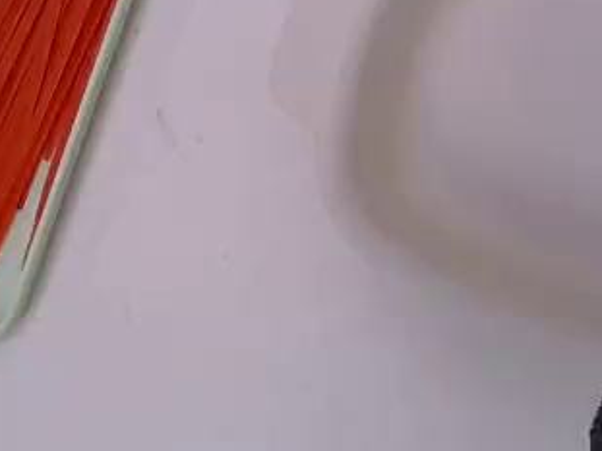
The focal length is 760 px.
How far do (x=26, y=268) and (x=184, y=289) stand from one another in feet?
0.245

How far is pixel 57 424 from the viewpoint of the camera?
0.336m

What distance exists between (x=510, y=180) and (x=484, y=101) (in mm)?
30

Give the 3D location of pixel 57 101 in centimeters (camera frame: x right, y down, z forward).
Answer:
(-10.9, -5.5, 32.8)

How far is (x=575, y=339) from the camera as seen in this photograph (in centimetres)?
27.8

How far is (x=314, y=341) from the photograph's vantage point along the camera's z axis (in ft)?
0.998

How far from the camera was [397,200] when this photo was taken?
0.956 feet

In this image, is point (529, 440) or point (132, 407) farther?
point (132, 407)

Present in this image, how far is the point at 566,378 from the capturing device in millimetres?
280

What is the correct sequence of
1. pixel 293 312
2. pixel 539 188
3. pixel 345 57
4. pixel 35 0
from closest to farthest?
pixel 345 57 < pixel 539 188 < pixel 293 312 < pixel 35 0

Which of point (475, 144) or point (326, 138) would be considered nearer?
point (326, 138)

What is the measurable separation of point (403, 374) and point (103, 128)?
0.161 m

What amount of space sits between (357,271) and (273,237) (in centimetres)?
3.6

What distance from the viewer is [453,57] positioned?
284 mm

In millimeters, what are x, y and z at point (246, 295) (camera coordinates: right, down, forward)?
(-22, 28, 311)

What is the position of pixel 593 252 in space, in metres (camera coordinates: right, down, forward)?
(0.101, 0.009, 0.274)

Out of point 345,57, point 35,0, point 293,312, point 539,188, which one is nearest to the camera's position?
point 345,57

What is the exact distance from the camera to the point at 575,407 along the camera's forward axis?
0.279m

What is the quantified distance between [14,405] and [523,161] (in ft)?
0.791

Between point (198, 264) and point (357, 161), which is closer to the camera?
point (357, 161)

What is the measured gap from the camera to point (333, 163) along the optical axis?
259 mm

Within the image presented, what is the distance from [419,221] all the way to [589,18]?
9.4 centimetres

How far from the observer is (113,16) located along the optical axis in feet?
1.026
